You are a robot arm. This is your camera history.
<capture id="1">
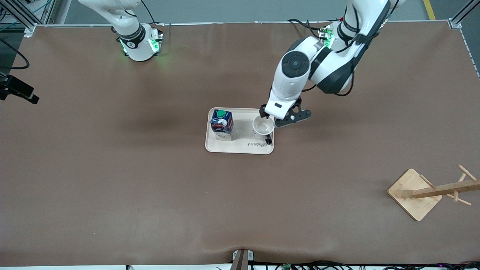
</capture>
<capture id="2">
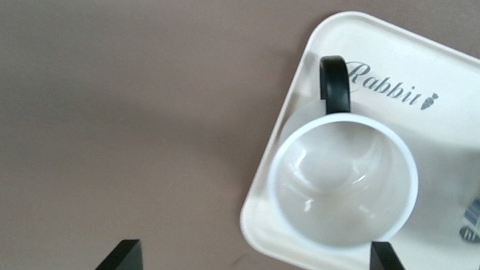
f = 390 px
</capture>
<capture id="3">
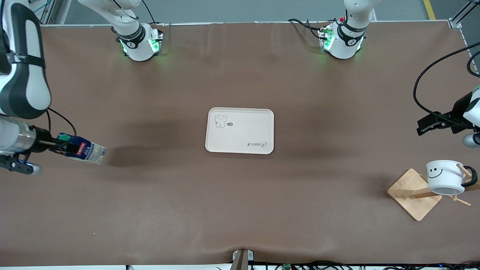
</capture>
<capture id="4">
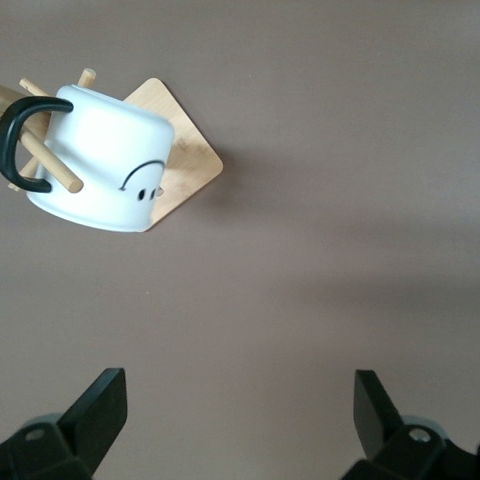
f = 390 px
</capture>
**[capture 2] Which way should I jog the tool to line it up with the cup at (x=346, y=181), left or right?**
Right

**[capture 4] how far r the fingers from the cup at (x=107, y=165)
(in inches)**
7.4 in

